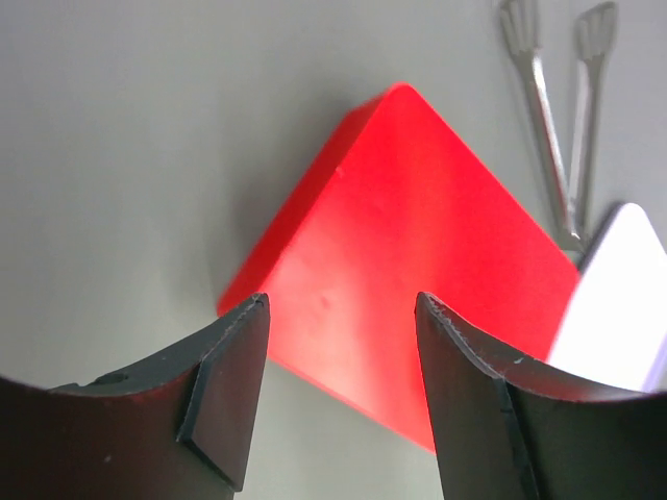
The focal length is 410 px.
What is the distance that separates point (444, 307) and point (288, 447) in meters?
0.238

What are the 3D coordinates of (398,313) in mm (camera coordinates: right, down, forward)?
(39, 41, 267)

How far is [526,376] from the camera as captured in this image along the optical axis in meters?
0.073

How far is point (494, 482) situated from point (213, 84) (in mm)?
280

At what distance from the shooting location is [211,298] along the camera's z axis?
0.919 ft

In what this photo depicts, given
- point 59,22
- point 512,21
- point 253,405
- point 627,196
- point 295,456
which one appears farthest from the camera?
point 627,196

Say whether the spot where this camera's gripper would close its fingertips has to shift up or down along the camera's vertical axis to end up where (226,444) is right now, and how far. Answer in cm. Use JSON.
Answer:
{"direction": "down", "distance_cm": 2.7}

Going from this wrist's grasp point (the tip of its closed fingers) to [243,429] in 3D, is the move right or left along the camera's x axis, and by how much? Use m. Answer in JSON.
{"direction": "left", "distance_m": 0.027}

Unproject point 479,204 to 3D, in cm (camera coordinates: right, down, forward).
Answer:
(10.4, -3.4, 29.9)

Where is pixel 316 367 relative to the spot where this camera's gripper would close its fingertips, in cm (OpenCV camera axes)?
(-1.4, 5.0, 9.2)

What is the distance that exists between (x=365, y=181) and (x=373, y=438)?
224mm

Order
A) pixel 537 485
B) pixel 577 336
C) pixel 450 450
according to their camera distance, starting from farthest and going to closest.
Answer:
pixel 577 336
pixel 450 450
pixel 537 485

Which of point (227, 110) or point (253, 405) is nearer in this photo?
point (253, 405)

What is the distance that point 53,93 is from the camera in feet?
0.770

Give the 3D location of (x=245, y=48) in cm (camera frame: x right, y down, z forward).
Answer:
(-6.6, -14.3, 28.6)

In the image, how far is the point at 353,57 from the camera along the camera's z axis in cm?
32.6

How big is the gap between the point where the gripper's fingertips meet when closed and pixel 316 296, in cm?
9.3

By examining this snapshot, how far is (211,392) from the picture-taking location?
0.085 metres

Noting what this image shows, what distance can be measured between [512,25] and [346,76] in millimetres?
207

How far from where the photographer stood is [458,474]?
0.093 m

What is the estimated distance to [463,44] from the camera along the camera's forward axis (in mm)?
381

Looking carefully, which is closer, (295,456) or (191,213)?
(191,213)

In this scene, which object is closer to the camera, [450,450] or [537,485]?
[537,485]

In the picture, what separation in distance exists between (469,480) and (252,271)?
7.75 inches

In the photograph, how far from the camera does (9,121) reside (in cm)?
22.6

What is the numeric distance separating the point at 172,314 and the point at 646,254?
593 mm

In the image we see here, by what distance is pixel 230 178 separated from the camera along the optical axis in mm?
284
